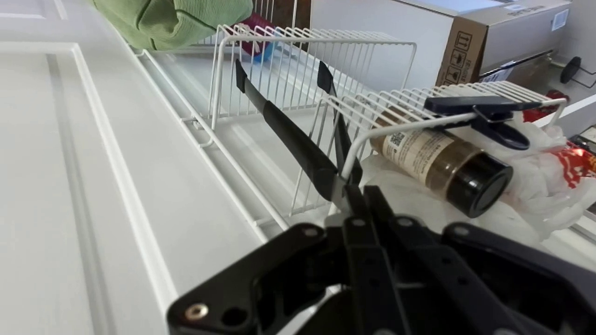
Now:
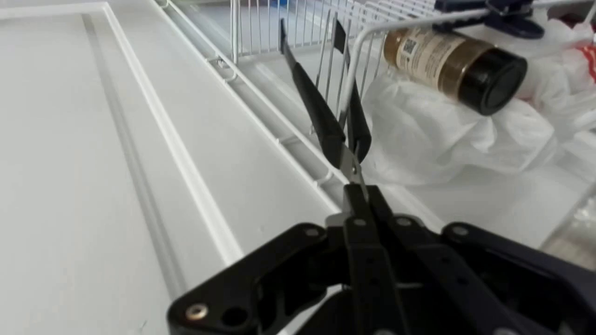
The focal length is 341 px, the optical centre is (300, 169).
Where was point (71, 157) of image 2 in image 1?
[9, 232]
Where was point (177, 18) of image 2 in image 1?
[152, 69]
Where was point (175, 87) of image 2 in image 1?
[143, 149]
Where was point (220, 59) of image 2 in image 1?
[195, 120]
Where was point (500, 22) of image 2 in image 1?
[487, 128]
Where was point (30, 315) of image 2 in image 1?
out of view
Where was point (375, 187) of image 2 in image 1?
on the gripper
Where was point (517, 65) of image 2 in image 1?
[505, 174]
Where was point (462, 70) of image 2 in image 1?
[452, 171]
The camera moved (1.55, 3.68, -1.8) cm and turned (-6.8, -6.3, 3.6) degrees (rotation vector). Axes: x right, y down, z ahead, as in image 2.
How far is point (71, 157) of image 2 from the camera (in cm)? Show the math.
Same point in image 1: (9, 232)
Lens distortion: small
Corrected for the turn = (9, 232) rotated by (6.8, 6.3, -3.6) degrees = (75, 203)
Parallax in y = 203 - 157 = 46 px
Pixels from centre = 203 - 169 = 34 px
Depth = (focal length * move down - pixels from centre * move ahead) / parallax = (341 * 3.68 - 34 * (-1.8)) / 46 = (1254.88 - (-61.2)) / 46 = 1316.08 / 46 = 28.6 cm
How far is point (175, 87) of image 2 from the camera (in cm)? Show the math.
Same point in image 1: (143, 149)
Lens distortion: small
Corrected for the turn = (143, 149) rotated by (6.8, 6.3, -3.6) degrees = (183, 118)
Parallax in y = 118 - 87 = 31 px
Pixels from centre = 118 - 169 = -51 px
Depth = (focal length * move down - pixels from centre * move ahead) / parallax = (341 * 3.68 - (-51) * (-1.8)) / 31 = (1254.88 - 91.8) / 31 = 1163.08 / 31 = 37.5 cm
